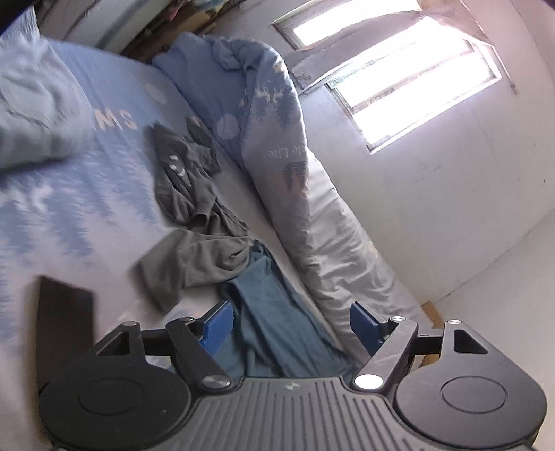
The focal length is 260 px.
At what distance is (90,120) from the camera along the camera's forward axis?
0.240 metres

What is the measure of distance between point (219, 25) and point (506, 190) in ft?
6.762

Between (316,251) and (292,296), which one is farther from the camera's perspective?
(316,251)

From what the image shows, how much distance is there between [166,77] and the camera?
0.702m

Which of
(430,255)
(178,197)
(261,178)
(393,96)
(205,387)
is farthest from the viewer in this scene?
(430,255)

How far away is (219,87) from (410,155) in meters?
1.063

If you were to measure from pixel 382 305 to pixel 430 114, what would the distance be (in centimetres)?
110.5

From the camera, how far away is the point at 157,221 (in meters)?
0.378

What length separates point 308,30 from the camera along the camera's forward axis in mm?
1089

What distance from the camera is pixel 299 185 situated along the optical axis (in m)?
0.760

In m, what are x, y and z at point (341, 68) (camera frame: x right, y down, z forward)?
(0.254, -0.889, 1.089)

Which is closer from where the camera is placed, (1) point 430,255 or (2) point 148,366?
(2) point 148,366

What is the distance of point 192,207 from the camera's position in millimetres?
454

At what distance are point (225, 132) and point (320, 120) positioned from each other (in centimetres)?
63.5

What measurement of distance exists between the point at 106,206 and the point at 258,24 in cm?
137.4

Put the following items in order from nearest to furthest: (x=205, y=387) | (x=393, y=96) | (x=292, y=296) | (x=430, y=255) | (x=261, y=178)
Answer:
(x=205, y=387) < (x=292, y=296) < (x=261, y=178) < (x=393, y=96) < (x=430, y=255)

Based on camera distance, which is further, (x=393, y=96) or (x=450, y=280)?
(x=450, y=280)

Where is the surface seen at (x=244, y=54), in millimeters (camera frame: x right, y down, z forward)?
(-172, -672, 736)

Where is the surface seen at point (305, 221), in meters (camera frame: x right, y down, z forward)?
(0.040, -0.066, 0.795)

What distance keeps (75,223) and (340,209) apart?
0.895 meters

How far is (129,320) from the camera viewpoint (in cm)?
24.2

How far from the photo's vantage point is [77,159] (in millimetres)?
263

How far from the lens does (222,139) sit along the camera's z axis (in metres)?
0.827
